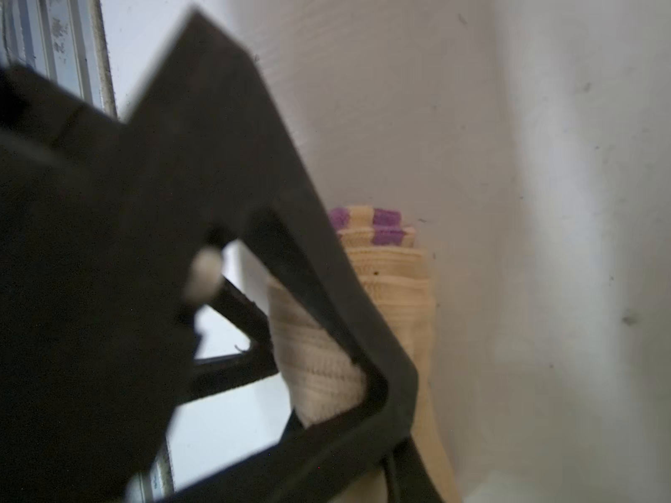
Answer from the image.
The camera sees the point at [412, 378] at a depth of 7 cm.
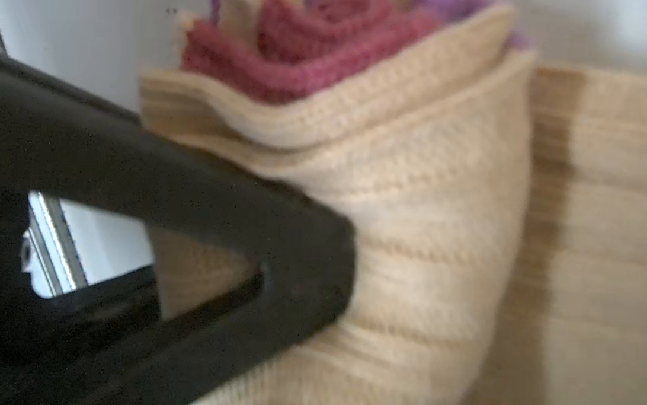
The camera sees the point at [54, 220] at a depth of 14 cm.
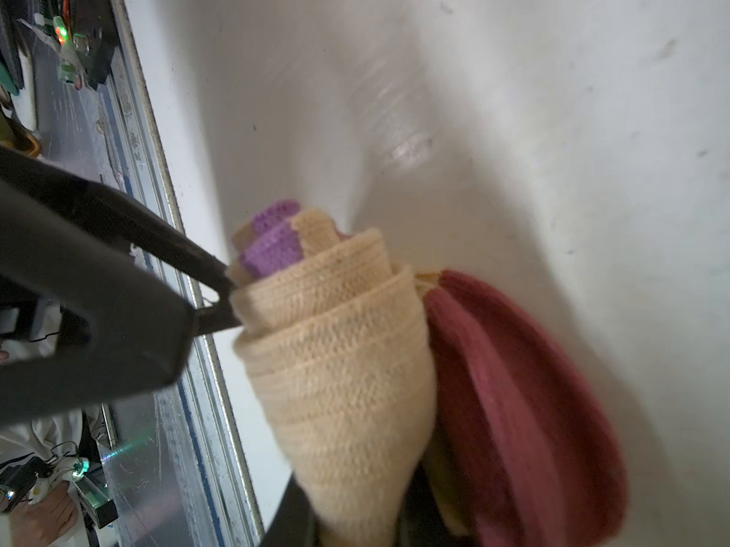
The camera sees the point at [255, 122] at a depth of 13 cm.
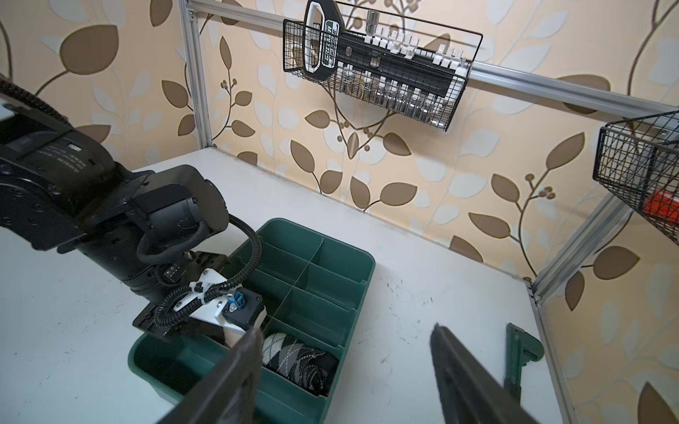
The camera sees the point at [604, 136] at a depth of 35 cm.
